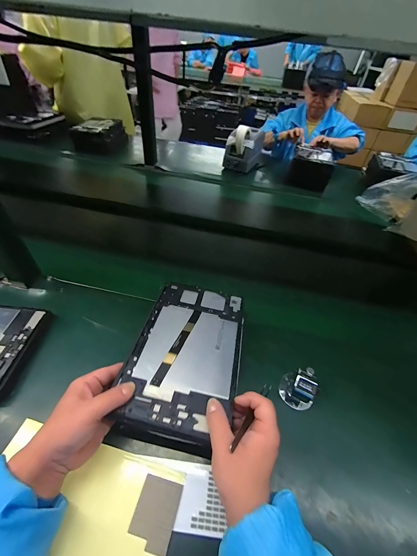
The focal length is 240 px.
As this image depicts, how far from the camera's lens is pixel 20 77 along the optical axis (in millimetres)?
1089

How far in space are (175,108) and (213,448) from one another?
2.51 m

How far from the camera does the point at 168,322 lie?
39.5 cm

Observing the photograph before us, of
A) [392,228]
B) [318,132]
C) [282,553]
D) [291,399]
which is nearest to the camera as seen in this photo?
[282,553]

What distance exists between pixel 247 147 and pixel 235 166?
0.264ft

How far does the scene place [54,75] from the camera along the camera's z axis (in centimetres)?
104.5

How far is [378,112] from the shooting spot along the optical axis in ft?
6.93

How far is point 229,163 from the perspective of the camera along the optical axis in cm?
98.6

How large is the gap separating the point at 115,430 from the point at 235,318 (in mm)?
238

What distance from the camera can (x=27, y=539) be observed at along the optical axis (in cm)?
21.9

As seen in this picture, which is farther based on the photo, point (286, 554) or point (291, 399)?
point (291, 399)

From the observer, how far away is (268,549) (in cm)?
20.7

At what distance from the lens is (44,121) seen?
1.06 metres

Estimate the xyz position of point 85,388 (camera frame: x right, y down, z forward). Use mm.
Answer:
(-153, 138, 301)

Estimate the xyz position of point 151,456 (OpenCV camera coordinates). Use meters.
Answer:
(-0.075, 0.237, 0.321)

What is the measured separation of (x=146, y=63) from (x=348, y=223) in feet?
2.80

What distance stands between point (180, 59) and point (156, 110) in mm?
410

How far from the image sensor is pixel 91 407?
0.891ft

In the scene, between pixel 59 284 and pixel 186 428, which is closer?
pixel 186 428

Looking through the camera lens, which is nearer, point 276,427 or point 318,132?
point 276,427

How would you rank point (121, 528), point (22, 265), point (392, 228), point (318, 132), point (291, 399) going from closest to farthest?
point (121, 528)
point (291, 399)
point (22, 265)
point (392, 228)
point (318, 132)

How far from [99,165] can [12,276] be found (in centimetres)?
85.0

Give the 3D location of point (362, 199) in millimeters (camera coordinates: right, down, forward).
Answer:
(510, -261, 798)
